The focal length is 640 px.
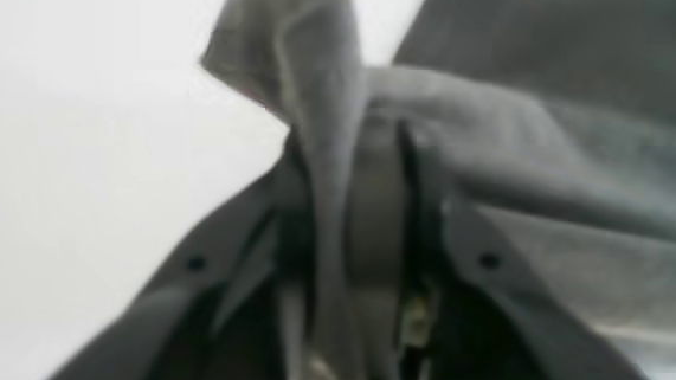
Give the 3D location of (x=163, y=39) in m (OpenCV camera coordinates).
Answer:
(-0.070, -0.060, 0.261)

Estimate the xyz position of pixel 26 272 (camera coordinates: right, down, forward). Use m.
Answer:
(-0.126, 0.034, 0.263)

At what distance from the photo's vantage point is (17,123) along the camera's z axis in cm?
26.8

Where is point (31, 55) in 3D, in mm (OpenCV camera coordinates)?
(-126, -55, 269)

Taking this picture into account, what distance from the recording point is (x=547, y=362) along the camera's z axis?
69 millimetres

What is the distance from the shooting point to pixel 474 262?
0.286 feet

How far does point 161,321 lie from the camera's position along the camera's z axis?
0.075m

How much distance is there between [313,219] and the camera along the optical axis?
0.335 feet

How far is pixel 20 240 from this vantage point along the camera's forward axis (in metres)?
0.264

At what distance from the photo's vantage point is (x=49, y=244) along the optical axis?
26.2 cm

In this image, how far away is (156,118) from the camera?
0.259 metres

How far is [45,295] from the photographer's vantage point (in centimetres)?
26.0
